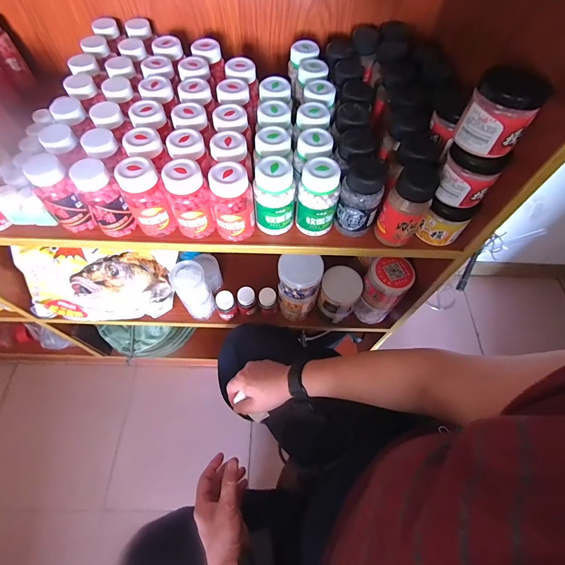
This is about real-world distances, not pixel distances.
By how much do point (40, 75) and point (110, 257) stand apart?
1.219ft

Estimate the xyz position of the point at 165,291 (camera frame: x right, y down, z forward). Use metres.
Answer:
(-0.254, 0.020, 0.687)

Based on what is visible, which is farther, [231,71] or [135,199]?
[231,71]

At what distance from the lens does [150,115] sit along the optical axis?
1.372ft

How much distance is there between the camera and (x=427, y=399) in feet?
1.210

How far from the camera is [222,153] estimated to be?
392 millimetres

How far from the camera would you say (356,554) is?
255 millimetres

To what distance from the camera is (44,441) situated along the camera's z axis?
1.095 metres

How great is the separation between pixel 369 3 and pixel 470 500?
2.232ft

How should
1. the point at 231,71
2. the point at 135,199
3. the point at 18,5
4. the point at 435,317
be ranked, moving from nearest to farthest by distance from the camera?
the point at 135,199, the point at 231,71, the point at 18,5, the point at 435,317

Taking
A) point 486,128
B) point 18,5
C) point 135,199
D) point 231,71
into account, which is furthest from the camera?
point 18,5

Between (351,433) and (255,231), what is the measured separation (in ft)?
1.011

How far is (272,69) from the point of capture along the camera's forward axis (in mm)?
606

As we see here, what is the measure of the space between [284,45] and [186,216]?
0.404m

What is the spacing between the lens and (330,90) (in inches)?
17.85

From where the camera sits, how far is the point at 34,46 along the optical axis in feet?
1.901

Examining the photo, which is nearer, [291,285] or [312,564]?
[312,564]

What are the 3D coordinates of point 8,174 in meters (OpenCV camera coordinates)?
(-0.378, -0.149, 0.436)

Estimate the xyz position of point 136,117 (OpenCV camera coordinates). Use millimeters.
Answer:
(-193, -218, 419)

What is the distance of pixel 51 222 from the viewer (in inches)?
17.65

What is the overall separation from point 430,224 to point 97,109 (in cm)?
46.5

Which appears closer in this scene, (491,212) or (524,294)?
(491,212)

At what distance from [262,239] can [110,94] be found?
295mm
